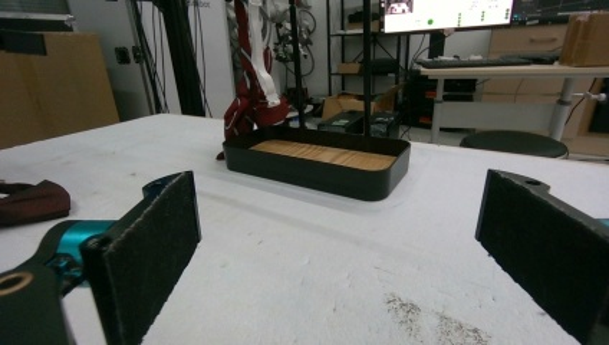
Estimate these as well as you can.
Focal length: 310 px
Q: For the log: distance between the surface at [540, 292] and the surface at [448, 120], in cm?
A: ~184.3 cm.
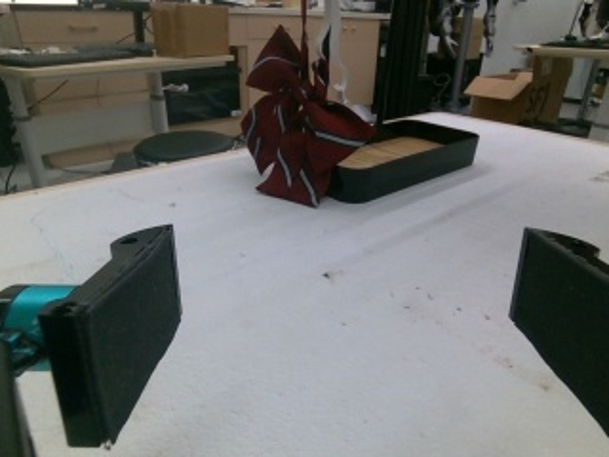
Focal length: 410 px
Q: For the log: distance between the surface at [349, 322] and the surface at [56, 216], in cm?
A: ~23.9 cm.
